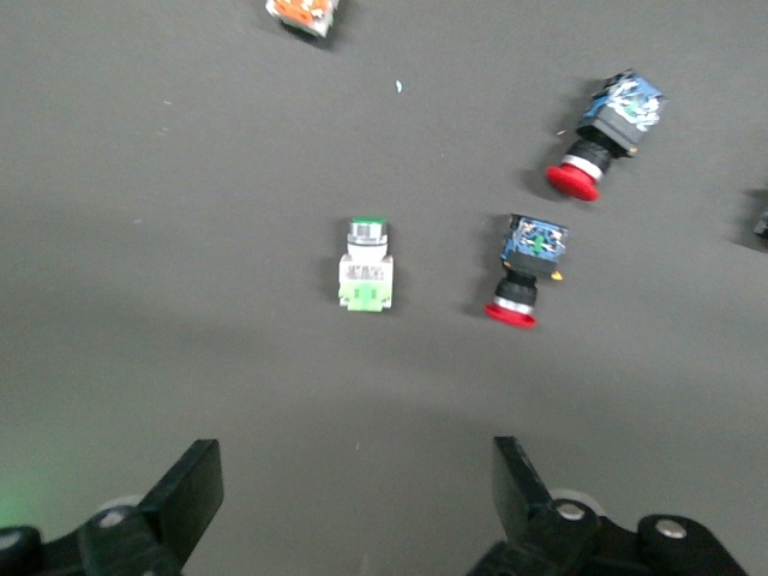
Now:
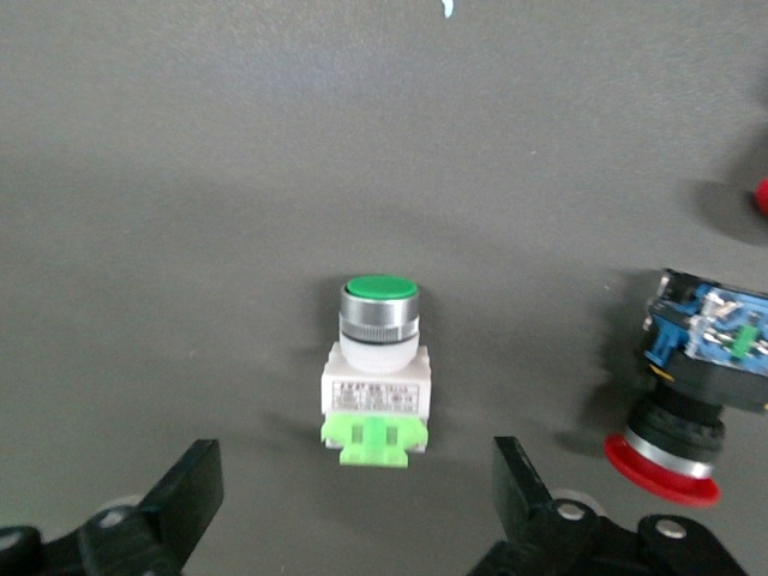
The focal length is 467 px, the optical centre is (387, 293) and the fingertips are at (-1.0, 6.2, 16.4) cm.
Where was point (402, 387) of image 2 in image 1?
[379, 267]
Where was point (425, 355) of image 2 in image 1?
[390, 257]
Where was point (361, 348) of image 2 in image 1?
[359, 248]
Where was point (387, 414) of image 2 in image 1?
[371, 281]
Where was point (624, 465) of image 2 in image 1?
[492, 311]
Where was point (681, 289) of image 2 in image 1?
[515, 222]
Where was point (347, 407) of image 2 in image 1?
[351, 278]
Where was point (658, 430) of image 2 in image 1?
[507, 292]
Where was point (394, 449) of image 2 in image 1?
[375, 301]
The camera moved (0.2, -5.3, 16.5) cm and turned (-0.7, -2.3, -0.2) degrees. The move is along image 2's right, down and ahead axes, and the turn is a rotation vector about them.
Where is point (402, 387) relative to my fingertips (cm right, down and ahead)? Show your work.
Match in image 1: (379, 267)
Lens distortion: small
With the camera's turn undone = (379, 267) rotated by (0.7, 2.3, 0.2) degrees = (398, 261)
Shift in y = 261 − 387 = -126 px
Pixels from centre = 261 − 293 = -32 px
Depth = (focal length × move down − pixels from centre × move ahead) ÷ shift = (467 × (-5.3) − (-32) × 16.5) ÷ (-126) = (-2475.1 − (-528)) ÷ (-126) = -1947.1 ÷ (-126) = 15.5 cm
Right of the camera = (x − centre x) × depth ÷ focal length = (402 − 387) × 15.5 ÷ 467 = 0.5 cm
Down from the camera = (y − centre y) × depth ÷ focal length = (387 − 293) × 15.5 ÷ 467 = 3.1 cm
From the fingertips = (right, down, depth) − fingertips = (0.5, 3.1, 15.5) − (-1.0, 6.2, 16.4) = (1.5, -3.1, -0.9) cm
Is that point where the fingertips would close? no
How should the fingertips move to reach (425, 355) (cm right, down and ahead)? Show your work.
Match in image 1: (390, 257)
Lens distortion: small
With the camera's turn undone = (390, 257) rotated by (0.7, 2.3, 0.2) degrees = (409, 251)
Shift in y = 251 − 355 = -104 px
Pixels from centre = 251 − 293 = -42 px
Depth = (focal length × move down − pixels from centre × move ahead) ÷ shift = (467 × (-5.3) − (-42) × 16.5) ÷ (-104) = (-2475.1 − (-693)) ÷ (-104) = -1782.1 ÷ (-104) = 17.1 cm
Right of the camera = (x − centre x) × depth ÷ focal length = (425 − 387) × 17.1 ÷ 467 = 1.4 cm
Down from the camera = (y − centre y) × depth ÷ focal length = (355 − 293) × 17.1 ÷ 467 = 2.3 cm
From the fingertips = (right, down, depth) − fingertips = (1.4, 2.3, 17.1) − (-1.0, 6.2, 16.4) = (2.4, -3.9, 0.7) cm
Is that point where the fingertips would close? no
